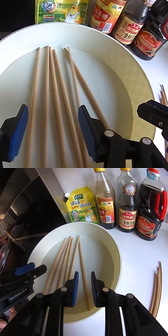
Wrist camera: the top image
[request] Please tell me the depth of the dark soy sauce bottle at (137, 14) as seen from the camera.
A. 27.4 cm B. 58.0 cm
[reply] A. 27.4 cm
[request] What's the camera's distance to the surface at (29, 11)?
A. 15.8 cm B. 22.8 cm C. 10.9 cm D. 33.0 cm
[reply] B. 22.8 cm
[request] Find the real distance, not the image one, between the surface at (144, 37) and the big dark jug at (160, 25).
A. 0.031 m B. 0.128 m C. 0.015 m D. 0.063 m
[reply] D. 0.063 m
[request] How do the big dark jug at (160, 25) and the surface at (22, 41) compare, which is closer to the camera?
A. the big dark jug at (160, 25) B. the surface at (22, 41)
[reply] B. the surface at (22, 41)
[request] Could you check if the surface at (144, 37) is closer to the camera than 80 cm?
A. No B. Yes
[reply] B. Yes
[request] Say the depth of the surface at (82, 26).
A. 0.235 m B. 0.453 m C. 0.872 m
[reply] A. 0.235 m
